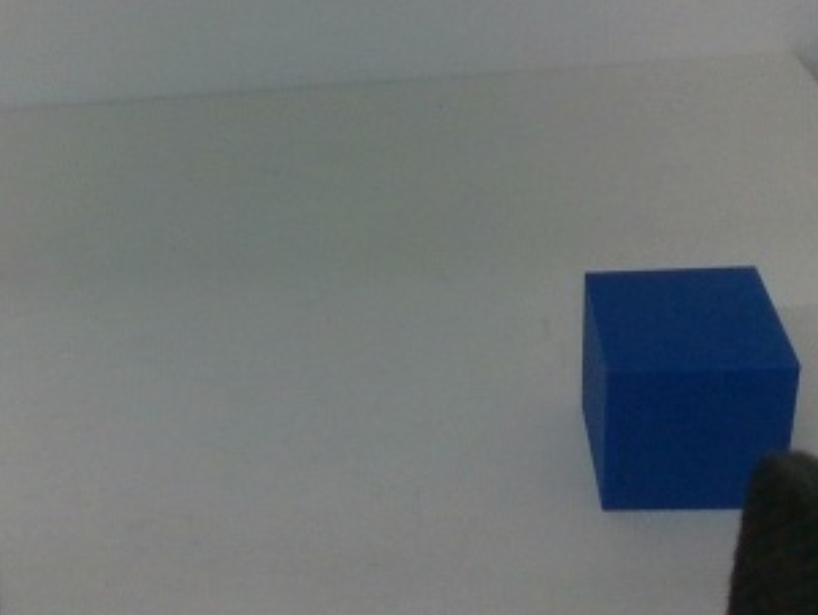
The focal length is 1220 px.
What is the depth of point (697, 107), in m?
0.58
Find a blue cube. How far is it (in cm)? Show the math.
Pixel: (686, 383)
Endpoints: (688, 268), (696, 506)
Apparent span = √((696 − 688)² + (506 − 268)²) = 238 px
Real span ≈ 6.8 cm
Depth = focal length × real span ÷ apparent span = 1220 × 6.8 ÷ 238 = 34.9 cm
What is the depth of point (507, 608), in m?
0.32
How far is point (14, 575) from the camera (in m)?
0.35
